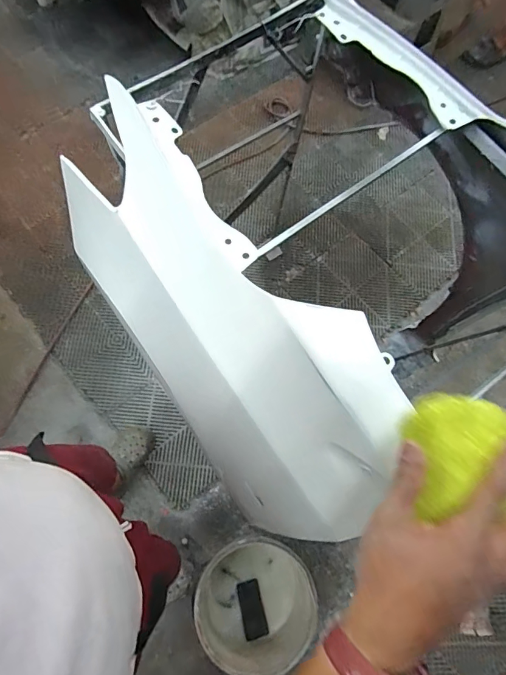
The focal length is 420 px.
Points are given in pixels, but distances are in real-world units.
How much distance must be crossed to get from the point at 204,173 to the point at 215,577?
4.947 feet

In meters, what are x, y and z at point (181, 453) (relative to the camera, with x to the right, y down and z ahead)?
(-0.243, 0.395, 1.440)

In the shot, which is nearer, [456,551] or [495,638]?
[456,551]

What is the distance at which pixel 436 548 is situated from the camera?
304mm

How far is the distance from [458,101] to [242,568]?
1266 millimetres

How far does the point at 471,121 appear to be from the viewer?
67.9cm

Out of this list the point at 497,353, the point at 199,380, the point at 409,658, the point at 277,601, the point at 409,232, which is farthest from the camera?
the point at 409,232

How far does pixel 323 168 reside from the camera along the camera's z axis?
1867mm

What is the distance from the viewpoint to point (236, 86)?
1.966 meters

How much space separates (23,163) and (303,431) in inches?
71.58

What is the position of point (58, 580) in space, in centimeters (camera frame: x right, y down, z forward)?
(-15.4, 19.2, 33.5)

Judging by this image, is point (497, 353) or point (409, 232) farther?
point (409, 232)

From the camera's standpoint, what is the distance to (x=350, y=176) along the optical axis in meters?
1.860

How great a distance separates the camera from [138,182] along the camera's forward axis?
641 millimetres

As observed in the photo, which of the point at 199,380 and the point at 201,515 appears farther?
the point at 201,515

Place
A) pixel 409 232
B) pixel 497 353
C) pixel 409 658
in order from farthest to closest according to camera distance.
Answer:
pixel 409 232
pixel 497 353
pixel 409 658

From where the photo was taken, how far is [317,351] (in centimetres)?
52.2

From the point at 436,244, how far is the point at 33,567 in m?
1.827

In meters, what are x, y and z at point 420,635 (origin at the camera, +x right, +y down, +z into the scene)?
(0.115, 0.204, 0.291)

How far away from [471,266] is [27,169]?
174.4cm

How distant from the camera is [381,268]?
5.651 feet

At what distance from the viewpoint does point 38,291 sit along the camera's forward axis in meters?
1.616

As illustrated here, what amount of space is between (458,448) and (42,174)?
1.936 metres
